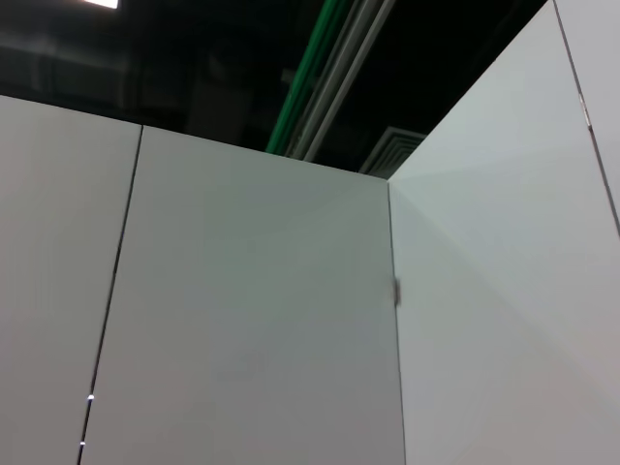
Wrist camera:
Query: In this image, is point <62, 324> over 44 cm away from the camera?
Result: Yes
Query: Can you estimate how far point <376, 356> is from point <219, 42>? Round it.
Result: approx 184 cm
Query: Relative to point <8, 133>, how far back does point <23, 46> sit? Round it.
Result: Just about 165 cm.
